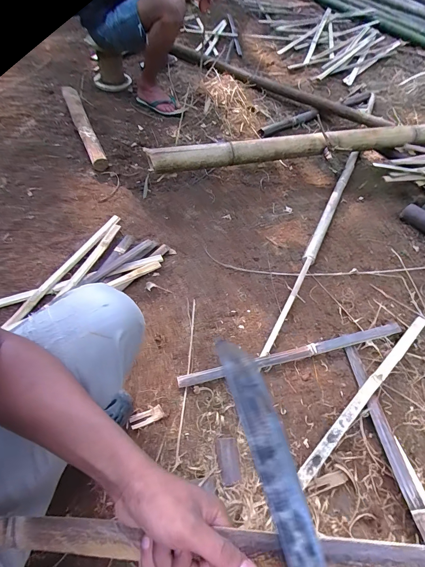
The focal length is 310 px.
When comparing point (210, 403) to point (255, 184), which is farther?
point (255, 184)

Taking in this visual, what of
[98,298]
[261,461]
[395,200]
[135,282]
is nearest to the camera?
[261,461]

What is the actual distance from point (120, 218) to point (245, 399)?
0.941 metres

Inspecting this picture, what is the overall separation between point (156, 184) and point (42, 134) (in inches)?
22.54

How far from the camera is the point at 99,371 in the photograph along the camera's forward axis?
1.305ft

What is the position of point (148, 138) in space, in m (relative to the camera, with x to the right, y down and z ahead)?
(-0.287, -0.644, 1.372)

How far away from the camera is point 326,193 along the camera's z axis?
1.300 m

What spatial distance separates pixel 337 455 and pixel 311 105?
63.88 inches

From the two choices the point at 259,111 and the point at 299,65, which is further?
the point at 299,65

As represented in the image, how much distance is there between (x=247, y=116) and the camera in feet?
5.365

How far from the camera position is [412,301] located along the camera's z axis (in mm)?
961

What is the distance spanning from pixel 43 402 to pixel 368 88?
2294 millimetres

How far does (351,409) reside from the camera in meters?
0.733

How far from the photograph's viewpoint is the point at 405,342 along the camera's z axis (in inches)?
33.29

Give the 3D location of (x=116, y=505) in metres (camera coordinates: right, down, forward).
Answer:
(-0.089, 0.204, 0.283)

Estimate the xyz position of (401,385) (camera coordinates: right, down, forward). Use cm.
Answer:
(49.5, 26.7, 80.4)

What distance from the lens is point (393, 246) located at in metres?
1.114

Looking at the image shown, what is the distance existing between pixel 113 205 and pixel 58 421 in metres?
0.974

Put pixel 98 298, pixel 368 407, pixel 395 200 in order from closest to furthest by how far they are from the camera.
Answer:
pixel 98 298 → pixel 368 407 → pixel 395 200

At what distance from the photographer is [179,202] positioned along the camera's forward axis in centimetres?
118.0

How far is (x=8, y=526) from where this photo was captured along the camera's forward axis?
0.343m

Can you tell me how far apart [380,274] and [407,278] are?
3.20 inches

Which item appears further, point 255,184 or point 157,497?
point 255,184
